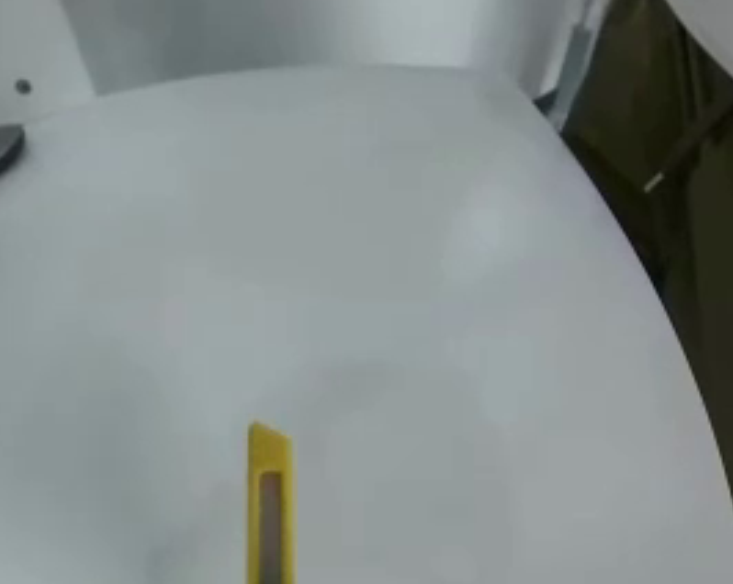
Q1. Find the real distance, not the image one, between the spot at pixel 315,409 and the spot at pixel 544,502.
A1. 3.8 inches

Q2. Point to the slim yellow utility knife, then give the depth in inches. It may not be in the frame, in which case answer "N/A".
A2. 268,546, 3.7 inches

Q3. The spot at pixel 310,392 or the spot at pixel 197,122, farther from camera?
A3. the spot at pixel 197,122

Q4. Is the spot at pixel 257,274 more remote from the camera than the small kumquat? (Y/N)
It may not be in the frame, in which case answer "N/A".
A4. N/A

